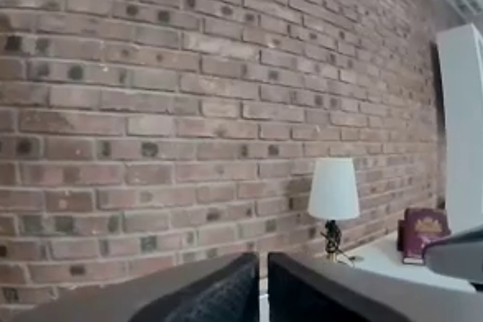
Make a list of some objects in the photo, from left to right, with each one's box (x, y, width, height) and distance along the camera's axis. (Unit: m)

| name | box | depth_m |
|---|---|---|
| white lamp | [307, 158, 53, 100] | 0.678 |
| dark red book | [401, 207, 49, 57] | 0.765 |

